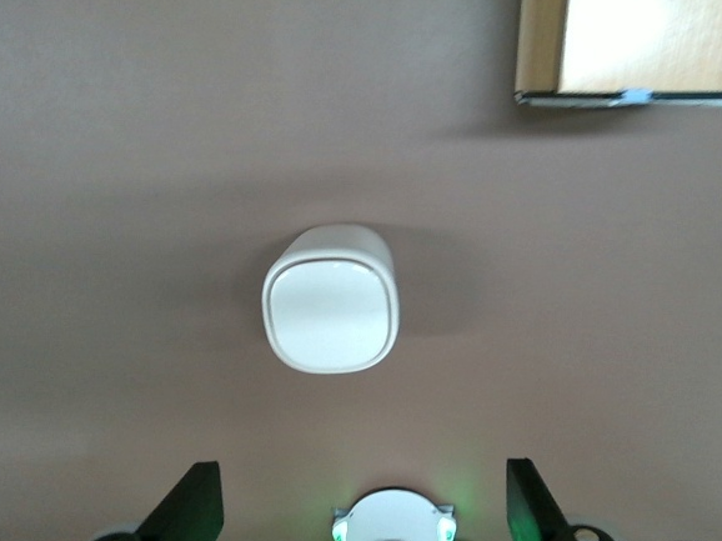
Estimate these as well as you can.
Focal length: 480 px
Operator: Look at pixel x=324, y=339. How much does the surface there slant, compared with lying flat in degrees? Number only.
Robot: 3
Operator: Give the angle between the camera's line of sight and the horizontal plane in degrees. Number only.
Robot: 71
